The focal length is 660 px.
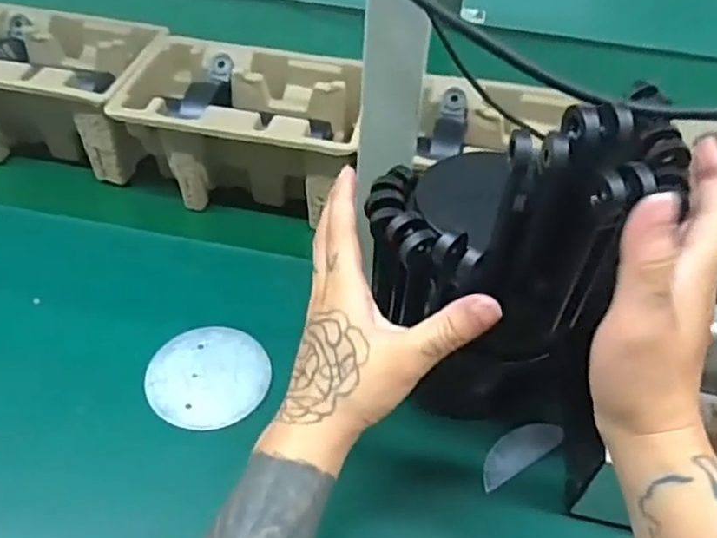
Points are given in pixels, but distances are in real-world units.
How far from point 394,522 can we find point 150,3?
977mm

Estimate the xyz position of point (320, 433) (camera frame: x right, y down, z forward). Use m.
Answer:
(-0.020, 0.087, 0.346)

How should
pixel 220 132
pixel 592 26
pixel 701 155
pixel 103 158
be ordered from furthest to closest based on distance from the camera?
pixel 592 26
pixel 103 158
pixel 220 132
pixel 701 155

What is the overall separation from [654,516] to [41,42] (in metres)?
0.686

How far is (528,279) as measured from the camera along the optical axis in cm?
38.0

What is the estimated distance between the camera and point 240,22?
1130 mm

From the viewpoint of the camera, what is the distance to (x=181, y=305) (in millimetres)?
568

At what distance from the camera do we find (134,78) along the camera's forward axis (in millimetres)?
624

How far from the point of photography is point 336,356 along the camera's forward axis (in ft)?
1.168

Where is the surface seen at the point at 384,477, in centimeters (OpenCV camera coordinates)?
(1.8, 14.8, 46.3)

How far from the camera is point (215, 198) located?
694 mm

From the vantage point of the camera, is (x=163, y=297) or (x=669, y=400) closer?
(x=669, y=400)

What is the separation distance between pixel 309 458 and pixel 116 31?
526 millimetres

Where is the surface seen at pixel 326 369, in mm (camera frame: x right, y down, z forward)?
(-17, 55, 357)

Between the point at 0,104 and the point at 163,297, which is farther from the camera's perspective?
the point at 0,104

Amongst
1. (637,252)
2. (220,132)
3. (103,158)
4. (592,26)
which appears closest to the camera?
(637,252)

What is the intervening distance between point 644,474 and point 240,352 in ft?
1.046

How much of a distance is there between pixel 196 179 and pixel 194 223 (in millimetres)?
56

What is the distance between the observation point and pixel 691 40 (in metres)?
1.079

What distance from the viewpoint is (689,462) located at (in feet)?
0.966

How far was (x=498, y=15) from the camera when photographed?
46.14 inches

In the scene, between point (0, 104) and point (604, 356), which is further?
point (0, 104)

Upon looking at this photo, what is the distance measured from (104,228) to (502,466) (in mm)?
410
